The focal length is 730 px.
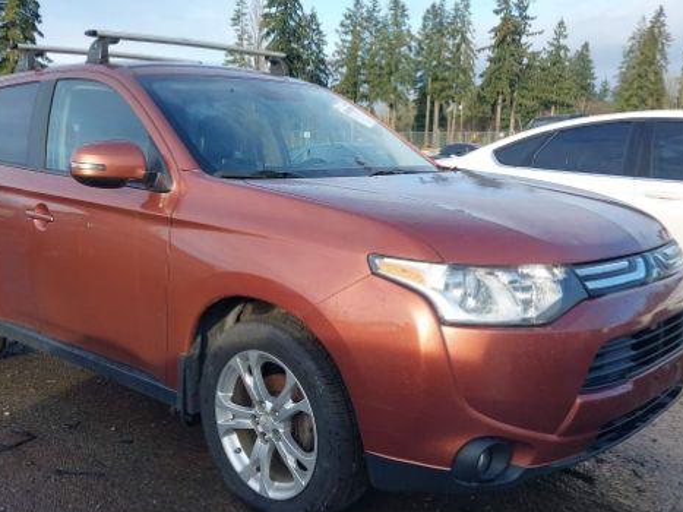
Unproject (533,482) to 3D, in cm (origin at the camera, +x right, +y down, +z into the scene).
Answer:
(86, 101, 327)

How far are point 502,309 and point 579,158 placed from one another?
414cm

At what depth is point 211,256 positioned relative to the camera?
2.88 metres

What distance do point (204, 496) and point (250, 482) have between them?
283 millimetres

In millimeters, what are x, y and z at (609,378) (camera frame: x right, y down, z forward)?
(927, 426, 2572)

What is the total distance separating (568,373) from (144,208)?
1.87 meters

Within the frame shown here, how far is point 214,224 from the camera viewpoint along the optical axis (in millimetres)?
2903

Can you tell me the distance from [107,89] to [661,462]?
325 centimetres

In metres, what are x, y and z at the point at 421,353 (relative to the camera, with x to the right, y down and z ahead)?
(0.26, 0.31, 2.33)

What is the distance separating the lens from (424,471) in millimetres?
2445

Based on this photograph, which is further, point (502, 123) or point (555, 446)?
point (502, 123)

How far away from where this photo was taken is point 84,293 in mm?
3485

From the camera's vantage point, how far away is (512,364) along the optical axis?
233 centimetres

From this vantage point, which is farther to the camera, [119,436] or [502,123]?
[502,123]

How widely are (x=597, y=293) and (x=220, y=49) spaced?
3222 mm

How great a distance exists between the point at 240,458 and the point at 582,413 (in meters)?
1.37

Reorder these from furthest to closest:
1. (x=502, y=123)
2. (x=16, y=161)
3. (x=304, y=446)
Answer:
1. (x=502, y=123)
2. (x=16, y=161)
3. (x=304, y=446)

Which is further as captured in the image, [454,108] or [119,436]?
[454,108]

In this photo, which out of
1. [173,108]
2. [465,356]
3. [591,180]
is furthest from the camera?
[591,180]

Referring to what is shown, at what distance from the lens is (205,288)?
9.54 ft

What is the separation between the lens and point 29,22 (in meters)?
57.2

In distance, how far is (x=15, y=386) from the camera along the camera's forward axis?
4.37 metres

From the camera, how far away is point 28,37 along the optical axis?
56820mm
